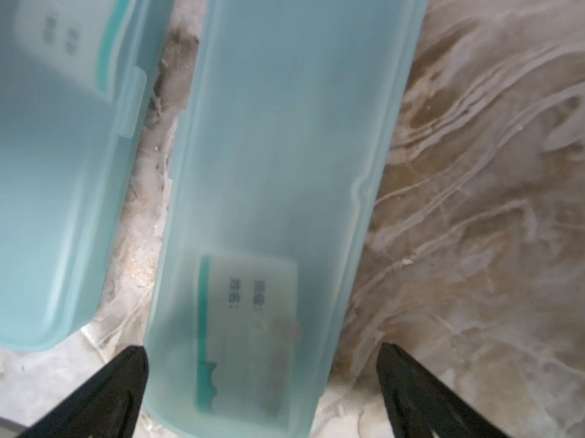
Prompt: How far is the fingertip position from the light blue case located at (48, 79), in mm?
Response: 131 mm from the fingertips.

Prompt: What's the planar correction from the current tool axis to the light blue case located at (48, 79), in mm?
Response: Move the gripper 84 mm to the left and 90 mm up.

